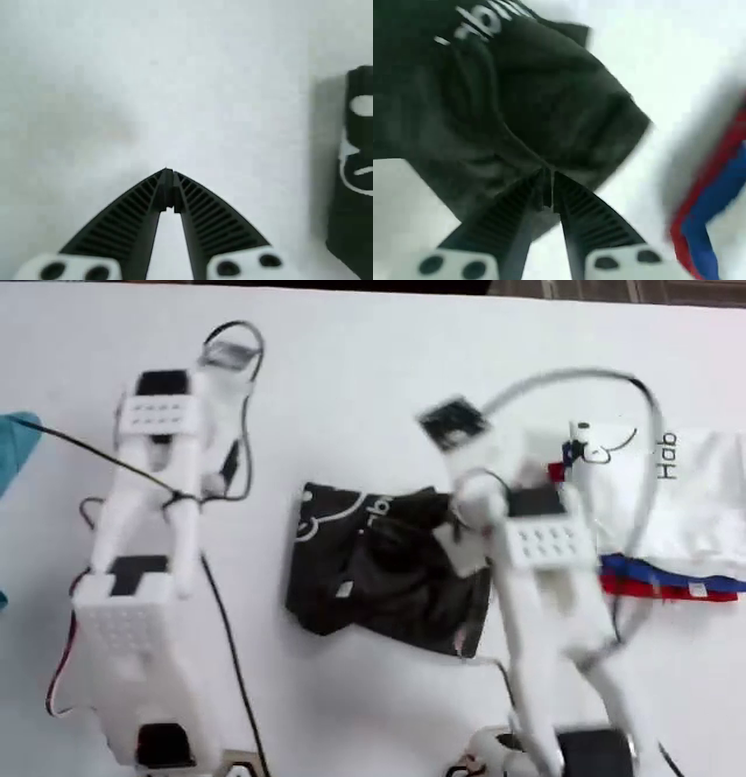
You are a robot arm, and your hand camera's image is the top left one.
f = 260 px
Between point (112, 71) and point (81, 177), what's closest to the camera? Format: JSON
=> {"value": "point (112, 71)"}
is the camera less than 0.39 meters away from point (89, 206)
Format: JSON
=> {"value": true}
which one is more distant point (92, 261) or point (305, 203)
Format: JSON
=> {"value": "point (305, 203)"}
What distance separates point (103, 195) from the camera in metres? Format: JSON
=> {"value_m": 0.174}
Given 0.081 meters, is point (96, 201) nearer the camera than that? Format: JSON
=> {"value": false}
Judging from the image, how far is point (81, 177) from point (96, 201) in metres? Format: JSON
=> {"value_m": 0.020}
